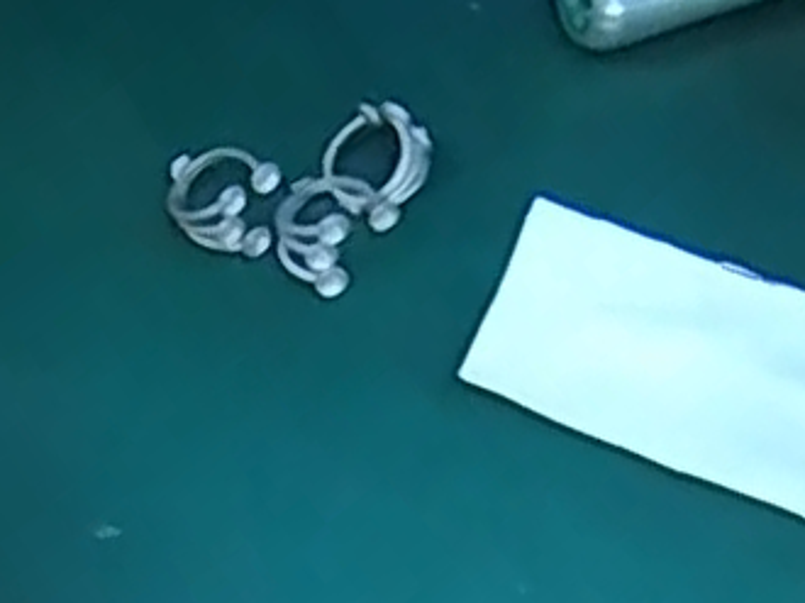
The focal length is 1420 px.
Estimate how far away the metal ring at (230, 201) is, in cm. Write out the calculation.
Opposite edges: (168, 177), (281, 177)
True span ≈ 2.4 cm
Span in the image = 281 - 168 = 113 px
Distance = focal length · true span / span in the image = 1420 · 2.4 / 113 = 30.2 cm
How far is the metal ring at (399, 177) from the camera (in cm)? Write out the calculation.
Opposite edges: (429, 133), (363, 212)
True span ≈ 2.2 cm
Span in the image = √((429 - 363)² + (212 - 133)²) = 103 px
Distance = focal length · true span / span in the image = 1420 · 2.2 / 103 = 30.3 cm
